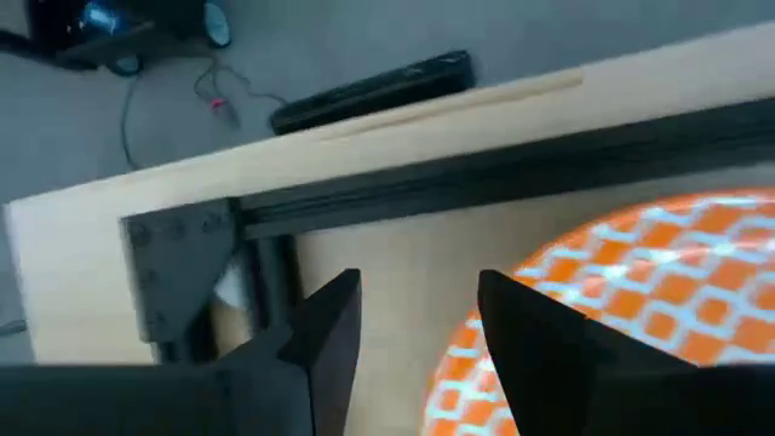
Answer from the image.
the patterned plate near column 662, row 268 offset left or right of the gripper ... Right: 8.2 cm
tool tip to the patterned plate along axis ... 2.2 cm
